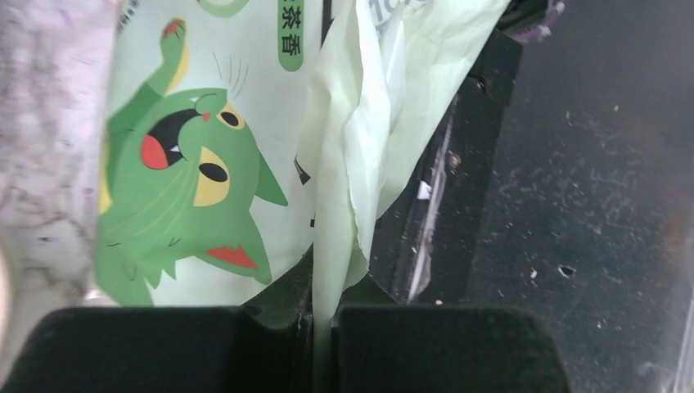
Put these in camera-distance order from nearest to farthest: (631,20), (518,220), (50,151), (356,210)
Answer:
(356,210) < (50,151) < (518,220) < (631,20)

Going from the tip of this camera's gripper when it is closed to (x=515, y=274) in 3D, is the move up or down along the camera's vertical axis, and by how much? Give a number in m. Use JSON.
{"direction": "down", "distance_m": 0.059}

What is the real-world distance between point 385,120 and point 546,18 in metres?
0.352

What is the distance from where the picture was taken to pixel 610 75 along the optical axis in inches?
16.07

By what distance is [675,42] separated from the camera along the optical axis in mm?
446

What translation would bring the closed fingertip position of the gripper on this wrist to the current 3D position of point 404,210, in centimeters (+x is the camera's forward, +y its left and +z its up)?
(17.4, -5.7, 0.9)

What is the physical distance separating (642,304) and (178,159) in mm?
560

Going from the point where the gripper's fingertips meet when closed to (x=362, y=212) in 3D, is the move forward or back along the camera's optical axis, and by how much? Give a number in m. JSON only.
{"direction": "back", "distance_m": 0.037}

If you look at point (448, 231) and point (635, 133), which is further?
point (635, 133)

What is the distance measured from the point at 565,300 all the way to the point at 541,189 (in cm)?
13.4

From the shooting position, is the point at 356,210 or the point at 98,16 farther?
the point at 98,16

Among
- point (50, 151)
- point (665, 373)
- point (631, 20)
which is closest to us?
point (50, 151)

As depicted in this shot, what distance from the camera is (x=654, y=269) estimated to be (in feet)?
1.498

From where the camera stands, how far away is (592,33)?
0.394 meters

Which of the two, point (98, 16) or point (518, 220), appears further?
point (518, 220)

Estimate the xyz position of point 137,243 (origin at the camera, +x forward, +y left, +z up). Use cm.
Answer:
(23.9, 14.5, -2.9)

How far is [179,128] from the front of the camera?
9.61 inches

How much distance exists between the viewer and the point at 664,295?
1.530 ft

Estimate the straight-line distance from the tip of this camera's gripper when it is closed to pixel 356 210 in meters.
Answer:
0.042

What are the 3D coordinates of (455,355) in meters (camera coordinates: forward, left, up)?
(0.032, -0.009, -0.014)

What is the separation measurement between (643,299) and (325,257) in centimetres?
52.7

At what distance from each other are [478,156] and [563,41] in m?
0.169

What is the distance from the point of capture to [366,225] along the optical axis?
0.113 m

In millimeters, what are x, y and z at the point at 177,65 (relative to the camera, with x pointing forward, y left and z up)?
(244, 120, 94)

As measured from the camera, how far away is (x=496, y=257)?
1.184 feet

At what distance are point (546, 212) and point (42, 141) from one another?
44.4 cm

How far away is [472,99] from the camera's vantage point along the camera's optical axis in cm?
34.0
